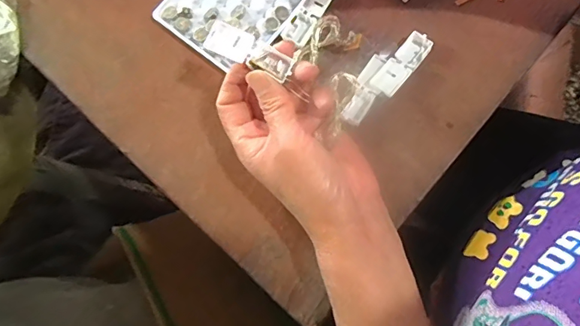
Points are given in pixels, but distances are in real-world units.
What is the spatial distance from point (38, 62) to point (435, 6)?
0.325 m

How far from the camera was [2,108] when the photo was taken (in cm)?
47.4

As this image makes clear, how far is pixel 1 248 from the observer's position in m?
0.794

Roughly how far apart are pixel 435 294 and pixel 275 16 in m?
0.273

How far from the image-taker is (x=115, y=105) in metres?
0.377

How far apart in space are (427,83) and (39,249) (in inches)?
28.84

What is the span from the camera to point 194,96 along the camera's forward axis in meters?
0.365

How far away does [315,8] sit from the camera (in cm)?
35.2

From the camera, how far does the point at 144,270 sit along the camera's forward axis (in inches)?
23.42

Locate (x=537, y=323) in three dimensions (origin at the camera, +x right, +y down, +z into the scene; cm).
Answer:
(11.7, 7.5, 21.3)

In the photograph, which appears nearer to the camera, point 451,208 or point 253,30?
point 253,30

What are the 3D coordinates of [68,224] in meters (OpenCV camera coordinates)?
(-0.370, 0.099, 0.843)

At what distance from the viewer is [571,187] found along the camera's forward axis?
26.4 cm

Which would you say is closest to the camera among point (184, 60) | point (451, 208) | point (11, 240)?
point (184, 60)

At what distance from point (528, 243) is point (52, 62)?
14.95 inches

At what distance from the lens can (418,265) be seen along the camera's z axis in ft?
1.728

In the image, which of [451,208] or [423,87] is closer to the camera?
[423,87]

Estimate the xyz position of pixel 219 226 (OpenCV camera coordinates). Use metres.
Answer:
(-0.048, 0.044, 0.343)

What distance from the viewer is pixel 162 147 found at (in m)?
0.364

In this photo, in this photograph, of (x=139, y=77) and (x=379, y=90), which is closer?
(x=379, y=90)

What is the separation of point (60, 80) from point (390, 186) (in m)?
0.274

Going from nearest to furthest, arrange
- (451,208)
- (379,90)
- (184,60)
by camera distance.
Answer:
(379,90) → (184,60) → (451,208)

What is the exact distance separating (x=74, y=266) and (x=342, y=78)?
2.181 ft
